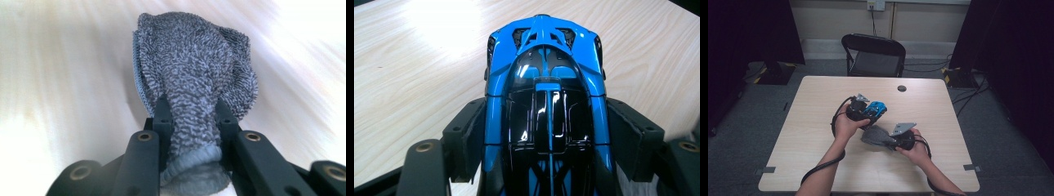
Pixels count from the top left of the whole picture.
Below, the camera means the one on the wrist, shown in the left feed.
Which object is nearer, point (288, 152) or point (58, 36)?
point (288, 152)

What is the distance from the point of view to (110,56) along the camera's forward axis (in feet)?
0.592

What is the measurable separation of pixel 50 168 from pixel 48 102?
57 millimetres

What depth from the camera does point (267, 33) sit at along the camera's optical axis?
0.666 ft

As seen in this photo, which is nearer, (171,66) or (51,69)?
(171,66)

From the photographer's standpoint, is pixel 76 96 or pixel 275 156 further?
pixel 76 96

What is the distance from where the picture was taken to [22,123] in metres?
0.142

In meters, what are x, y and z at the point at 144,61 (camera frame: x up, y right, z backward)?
(0.021, -0.017, -0.105)

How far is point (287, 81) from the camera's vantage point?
0.169m

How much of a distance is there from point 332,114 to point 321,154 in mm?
42

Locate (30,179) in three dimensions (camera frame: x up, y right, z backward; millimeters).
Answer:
(-56, -98, -121)

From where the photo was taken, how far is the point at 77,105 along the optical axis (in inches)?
5.96

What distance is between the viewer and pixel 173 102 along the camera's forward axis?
8.3cm

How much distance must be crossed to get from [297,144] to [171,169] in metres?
0.120

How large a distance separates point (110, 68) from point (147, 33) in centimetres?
7.5

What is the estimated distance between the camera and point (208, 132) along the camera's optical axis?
73mm

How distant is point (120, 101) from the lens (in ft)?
0.505

